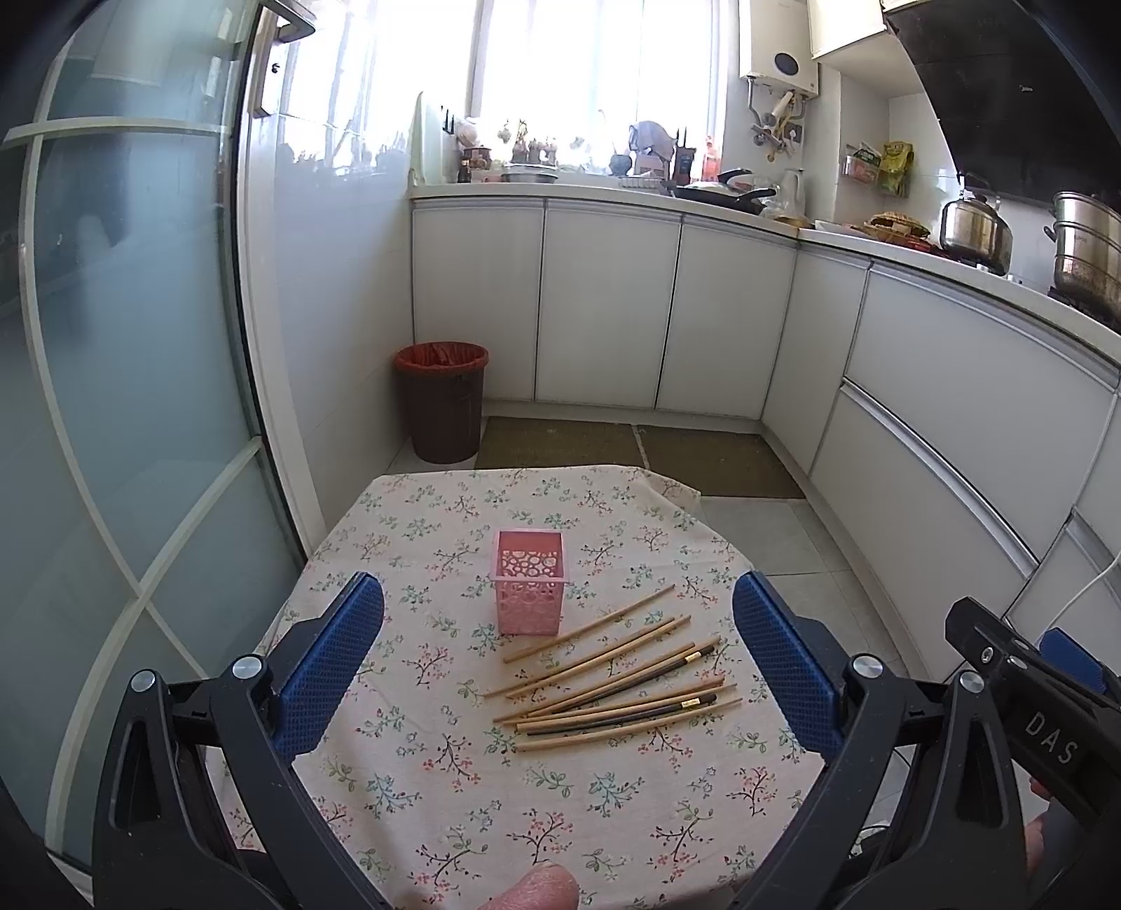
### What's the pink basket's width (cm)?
7.0 cm

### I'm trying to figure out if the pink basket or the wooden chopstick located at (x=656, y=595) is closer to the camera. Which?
the pink basket

